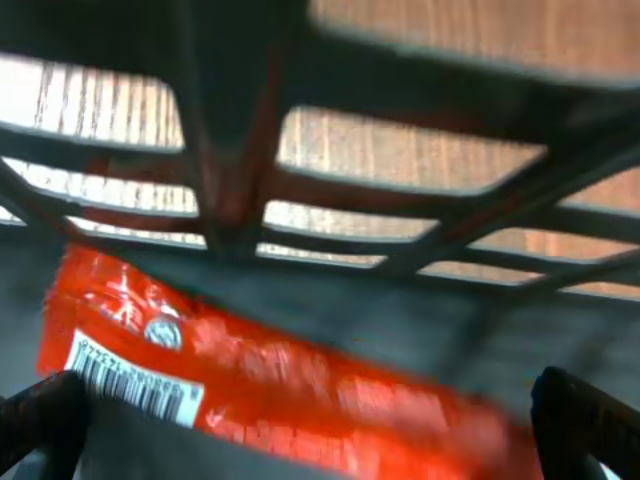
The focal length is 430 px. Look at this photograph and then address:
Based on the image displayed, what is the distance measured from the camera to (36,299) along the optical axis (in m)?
0.10

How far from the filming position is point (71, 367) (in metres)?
0.10

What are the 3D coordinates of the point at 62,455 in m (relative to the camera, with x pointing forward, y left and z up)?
(0.084, 0.051, -0.043)

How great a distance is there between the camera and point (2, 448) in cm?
6.8

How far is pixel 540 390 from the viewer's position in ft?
0.29

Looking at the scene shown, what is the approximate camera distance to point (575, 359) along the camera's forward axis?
0.410ft

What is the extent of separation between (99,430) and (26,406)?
24 mm

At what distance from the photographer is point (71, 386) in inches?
3.41

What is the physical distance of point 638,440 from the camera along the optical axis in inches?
2.57

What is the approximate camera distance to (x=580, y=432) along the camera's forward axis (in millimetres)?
76

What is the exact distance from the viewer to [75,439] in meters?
0.09

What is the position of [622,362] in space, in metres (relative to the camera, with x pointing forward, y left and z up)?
(0.128, -0.089, -0.036)

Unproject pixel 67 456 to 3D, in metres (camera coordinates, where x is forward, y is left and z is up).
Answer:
(0.085, 0.051, -0.044)
